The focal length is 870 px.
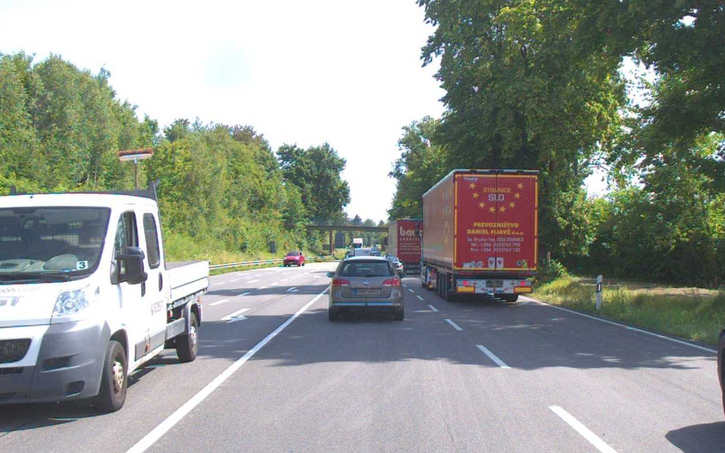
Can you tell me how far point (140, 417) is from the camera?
8.19m

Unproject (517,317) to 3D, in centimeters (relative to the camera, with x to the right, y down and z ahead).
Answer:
(378, 212, 2099)

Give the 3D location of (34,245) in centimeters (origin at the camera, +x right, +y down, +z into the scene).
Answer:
(-369, 20, 988)

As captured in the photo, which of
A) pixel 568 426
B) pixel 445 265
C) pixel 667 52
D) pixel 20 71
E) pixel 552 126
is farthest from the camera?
pixel 20 71

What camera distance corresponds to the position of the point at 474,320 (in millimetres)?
20272

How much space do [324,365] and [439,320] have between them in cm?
870

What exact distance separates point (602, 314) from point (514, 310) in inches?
98.4

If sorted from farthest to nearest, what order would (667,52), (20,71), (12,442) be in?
(20,71) → (667,52) → (12,442)

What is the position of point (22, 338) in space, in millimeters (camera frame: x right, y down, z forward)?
(-2996, 946, 7733)

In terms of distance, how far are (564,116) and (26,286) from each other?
116 ft

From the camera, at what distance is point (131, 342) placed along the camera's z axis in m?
9.03

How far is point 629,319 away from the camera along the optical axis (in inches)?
820

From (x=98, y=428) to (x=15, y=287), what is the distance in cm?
155

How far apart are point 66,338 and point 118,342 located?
76 cm

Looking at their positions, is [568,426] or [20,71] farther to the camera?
[20,71]

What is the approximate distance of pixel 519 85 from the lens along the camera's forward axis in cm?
4035

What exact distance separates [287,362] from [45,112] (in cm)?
5886

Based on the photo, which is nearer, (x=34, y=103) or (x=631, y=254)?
(x=631, y=254)

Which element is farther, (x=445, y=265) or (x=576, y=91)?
(x=576, y=91)

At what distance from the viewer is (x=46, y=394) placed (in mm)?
7715

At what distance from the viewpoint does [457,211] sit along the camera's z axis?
25732 mm

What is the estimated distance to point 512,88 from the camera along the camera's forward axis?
4070 cm

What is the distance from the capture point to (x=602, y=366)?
12.0m
